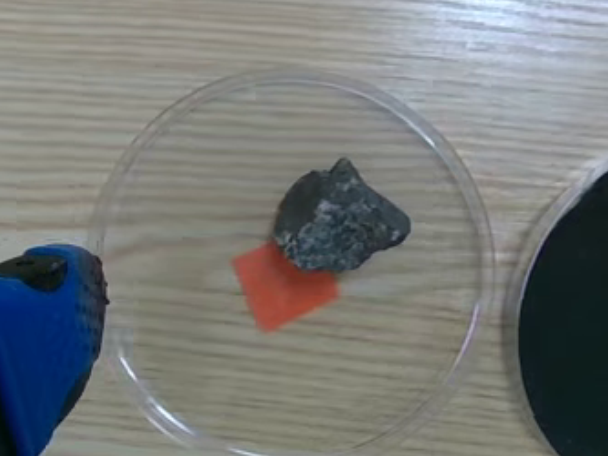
Operator: Do you know how wide the dark grey mineral @ <335, 219> is? Answer in a sentence.
Robot: I'd say 26 mm.
Operator: What distance is there between the petri dish @ <318, 393> and the dark grey mineral @ <335, 219>? Tell me briefly.
Robot: Approximately 44 mm.
